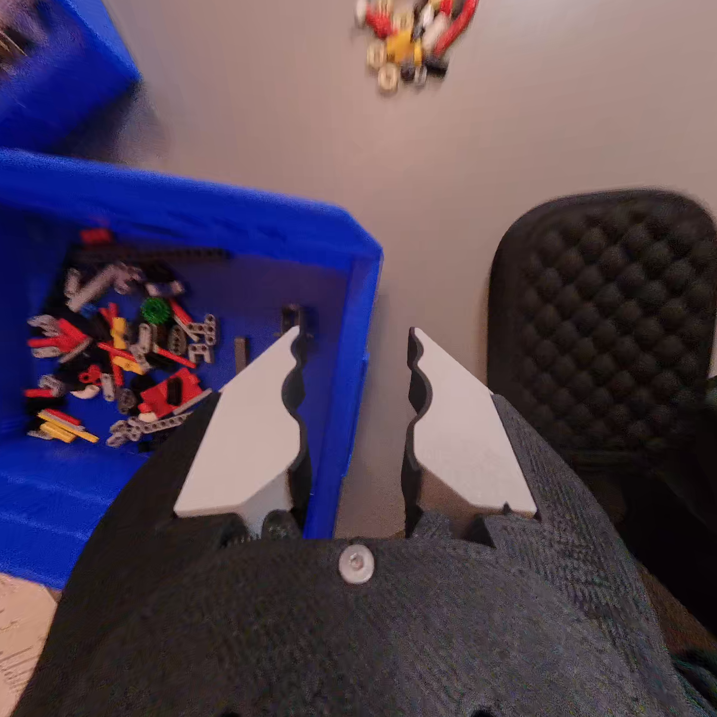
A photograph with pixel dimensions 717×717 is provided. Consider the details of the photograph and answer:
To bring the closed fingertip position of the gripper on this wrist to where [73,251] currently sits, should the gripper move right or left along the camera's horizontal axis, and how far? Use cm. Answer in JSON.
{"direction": "left", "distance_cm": 21.5}

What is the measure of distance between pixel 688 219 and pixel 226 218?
0.255 m

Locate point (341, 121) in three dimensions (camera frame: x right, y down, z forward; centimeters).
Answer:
(-1.2, -15.9, 20.2)

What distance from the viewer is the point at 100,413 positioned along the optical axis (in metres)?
0.257

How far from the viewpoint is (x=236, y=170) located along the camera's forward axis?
21.5 centimetres

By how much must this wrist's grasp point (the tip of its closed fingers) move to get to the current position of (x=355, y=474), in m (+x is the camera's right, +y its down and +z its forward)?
(-0.002, 0.108, 0.091)

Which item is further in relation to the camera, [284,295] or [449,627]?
[284,295]

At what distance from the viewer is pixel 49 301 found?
234mm

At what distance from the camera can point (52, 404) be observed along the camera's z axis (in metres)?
0.257

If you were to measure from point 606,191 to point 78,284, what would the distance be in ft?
1.218

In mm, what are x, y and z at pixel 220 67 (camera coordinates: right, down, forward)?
(-94, -198, 205)

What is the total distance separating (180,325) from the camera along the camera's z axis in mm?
230

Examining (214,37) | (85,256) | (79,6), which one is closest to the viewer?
(79,6)

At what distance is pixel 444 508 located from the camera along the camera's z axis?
0.066 m

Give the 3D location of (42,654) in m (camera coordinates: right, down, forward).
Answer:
(-0.046, 0.043, 0.044)

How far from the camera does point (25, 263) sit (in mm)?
239

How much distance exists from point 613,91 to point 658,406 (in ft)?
0.637

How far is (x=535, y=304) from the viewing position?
0.187 metres

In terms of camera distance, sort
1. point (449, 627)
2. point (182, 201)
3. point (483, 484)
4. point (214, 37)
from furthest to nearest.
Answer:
point (214, 37) > point (182, 201) > point (483, 484) > point (449, 627)

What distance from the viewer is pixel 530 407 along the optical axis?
0.198m

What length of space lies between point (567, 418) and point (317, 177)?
233mm

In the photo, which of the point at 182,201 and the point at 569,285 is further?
the point at 569,285

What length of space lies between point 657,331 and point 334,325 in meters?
0.204

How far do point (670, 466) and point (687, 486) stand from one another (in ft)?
0.086

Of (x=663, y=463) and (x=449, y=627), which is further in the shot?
(x=663, y=463)

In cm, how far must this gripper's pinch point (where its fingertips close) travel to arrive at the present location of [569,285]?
13.6

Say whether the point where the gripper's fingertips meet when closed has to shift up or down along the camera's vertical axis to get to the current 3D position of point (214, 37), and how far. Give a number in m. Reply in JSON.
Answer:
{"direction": "up", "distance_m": 0.201}
